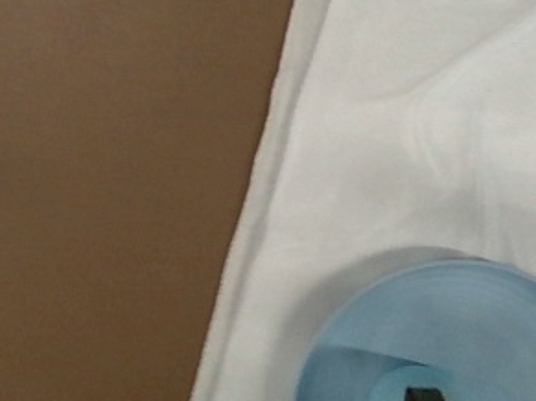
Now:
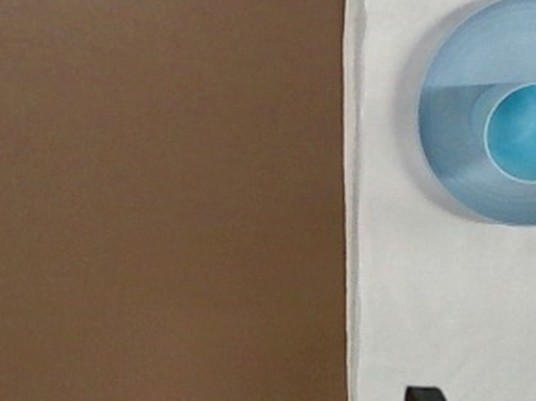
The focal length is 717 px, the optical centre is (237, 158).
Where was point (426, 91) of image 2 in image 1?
[321, 346]
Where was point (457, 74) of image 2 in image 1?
[366, 337]
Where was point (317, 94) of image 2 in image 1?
[177, 309]
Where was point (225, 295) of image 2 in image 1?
out of view
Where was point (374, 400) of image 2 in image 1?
out of view
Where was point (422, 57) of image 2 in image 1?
[327, 302]
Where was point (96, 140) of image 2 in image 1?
out of view
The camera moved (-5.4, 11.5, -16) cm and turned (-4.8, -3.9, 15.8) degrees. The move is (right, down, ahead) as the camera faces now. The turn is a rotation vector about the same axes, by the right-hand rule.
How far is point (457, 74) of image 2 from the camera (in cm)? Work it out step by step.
Same point in image 1: (366, 337)
Lens distortion: small
Corrected for the turn = (366, 337) rotated by (4.8, 3.9, -15.8) degrees = (450, 229)
Disparity in y = 229 − 74 = 155 px
Pixels from centre = 229 − 158 = 71 px
Depth = (focal length × move down − pixels from centre × move ahead) ÷ disparity = (717 × 11.5 − 71 × (-16)) ÷ 155 = (8245.5 − (-1136)) ÷ 155 = 9381.5 ÷ 155 = 60.5 cm
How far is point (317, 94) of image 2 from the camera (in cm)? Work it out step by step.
Same point in image 1: (177, 309)
Lens distortion: small
Corrected for the turn = (177, 309) rotated by (4.8, 3.9, -15.8) degrees = (260, 252)
Disparity in y = 252 − 94 = 158 px
Pixels from centre = 252 − 158 = 94 px
Depth = (focal length × move down − pixels from centre × move ahead) ÷ disparity = (717 × 11.5 − 94 × (-16)) ÷ 158 = (8245.5 − (-1504)) ÷ 158 = 9749.5 ÷ 158 = 61.7 cm
